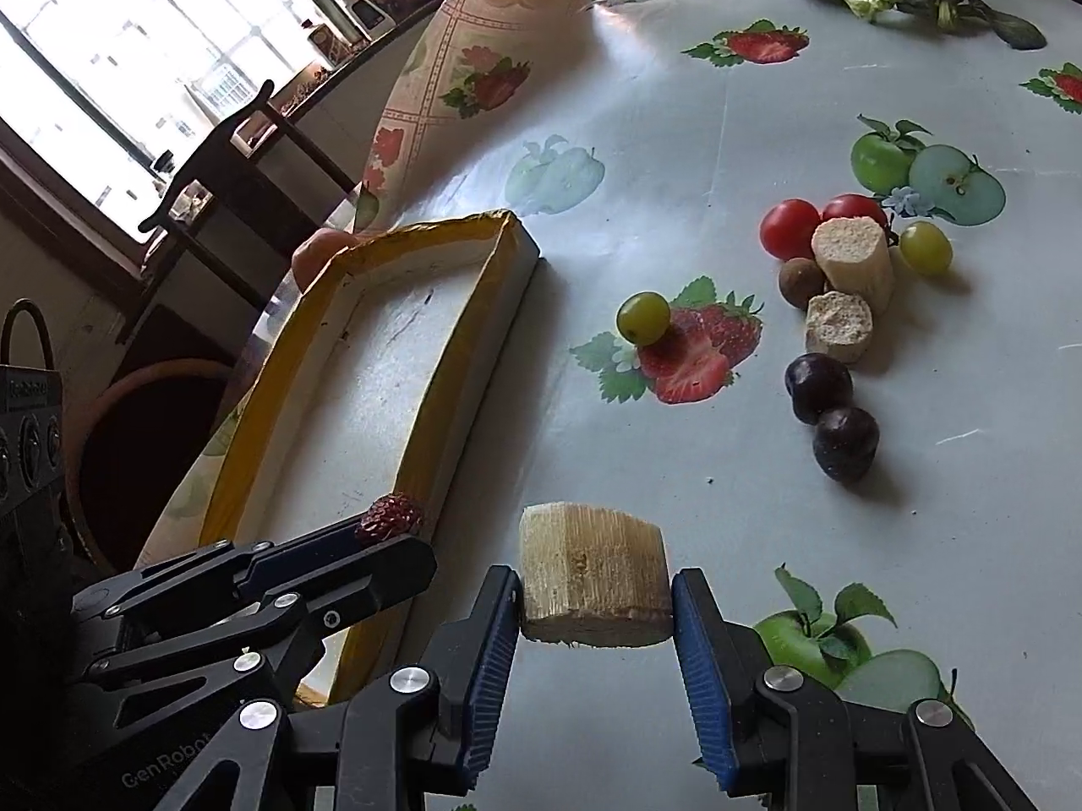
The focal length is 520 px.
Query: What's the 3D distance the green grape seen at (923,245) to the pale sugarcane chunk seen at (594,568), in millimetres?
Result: 204 mm
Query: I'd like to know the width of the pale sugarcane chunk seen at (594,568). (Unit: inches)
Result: 1.3 in
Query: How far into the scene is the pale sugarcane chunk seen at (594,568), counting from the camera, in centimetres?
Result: 11.3 cm
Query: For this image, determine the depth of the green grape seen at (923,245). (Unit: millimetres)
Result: 187 mm
